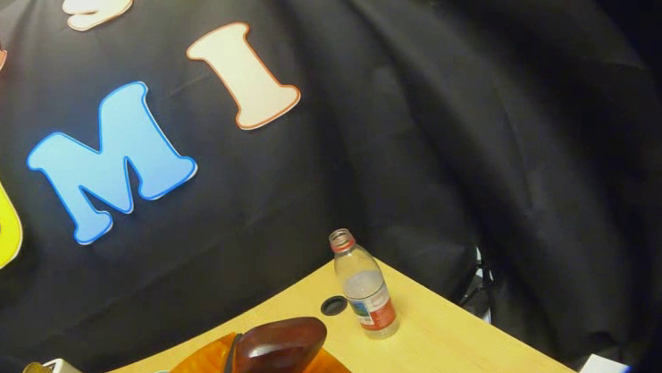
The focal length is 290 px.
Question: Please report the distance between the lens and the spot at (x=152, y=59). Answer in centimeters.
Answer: about 48.5 centimeters

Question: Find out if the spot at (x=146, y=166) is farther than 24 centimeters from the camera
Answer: yes

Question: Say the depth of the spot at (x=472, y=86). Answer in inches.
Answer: about 22.0 inches

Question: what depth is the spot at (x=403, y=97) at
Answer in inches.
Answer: about 26.3 inches

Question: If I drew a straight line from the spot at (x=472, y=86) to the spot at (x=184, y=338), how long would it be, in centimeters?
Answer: about 93.5 centimeters

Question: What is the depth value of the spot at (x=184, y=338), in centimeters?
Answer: about 51.6 centimeters

